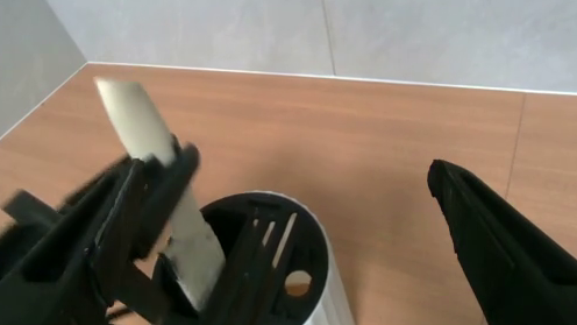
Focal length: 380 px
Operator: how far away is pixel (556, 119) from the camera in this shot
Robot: 59.6 cm
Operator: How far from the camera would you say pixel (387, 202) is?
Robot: 57.0 cm
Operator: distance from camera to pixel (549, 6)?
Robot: 54.2 cm
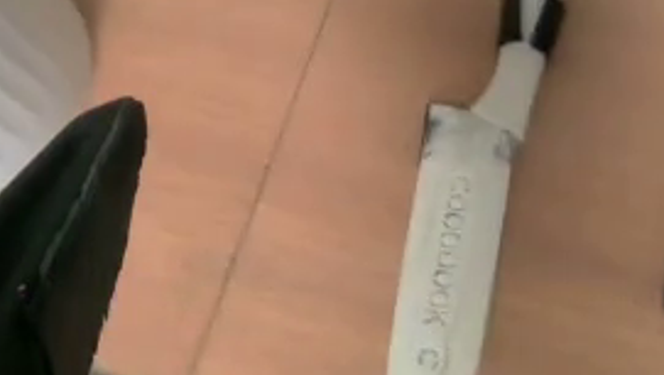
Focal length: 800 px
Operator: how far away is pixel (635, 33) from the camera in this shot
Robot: 42.0 cm
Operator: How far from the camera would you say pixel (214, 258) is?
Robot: 41.3 cm
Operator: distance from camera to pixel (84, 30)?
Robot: 46.4 cm
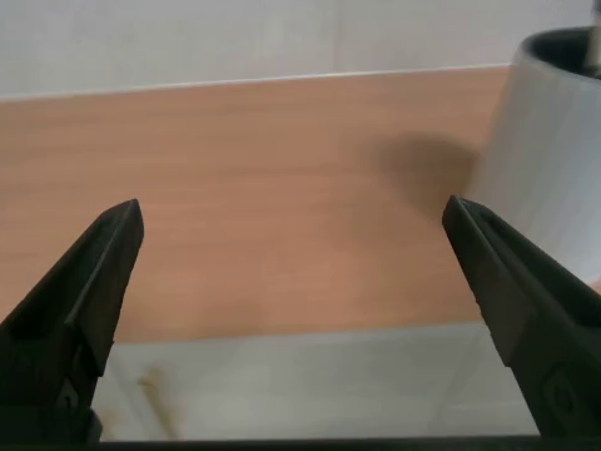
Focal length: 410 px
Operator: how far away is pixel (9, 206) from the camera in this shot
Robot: 49.8 cm
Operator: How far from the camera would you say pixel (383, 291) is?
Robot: 42.1 cm
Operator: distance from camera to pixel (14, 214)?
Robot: 48.6 cm
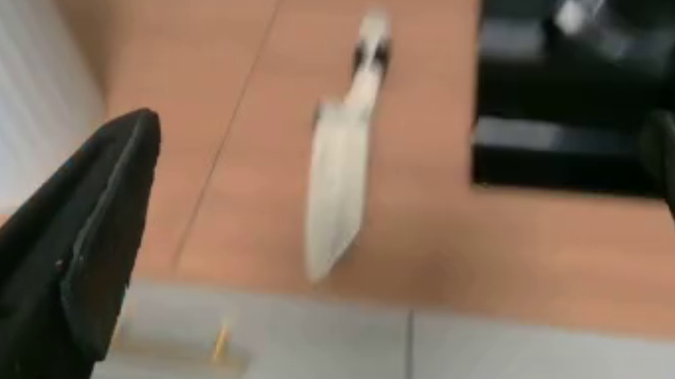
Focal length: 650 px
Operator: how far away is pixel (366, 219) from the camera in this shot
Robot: 47.7 cm
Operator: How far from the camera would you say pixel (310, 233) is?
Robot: 46.4 cm
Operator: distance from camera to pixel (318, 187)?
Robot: 48.2 cm
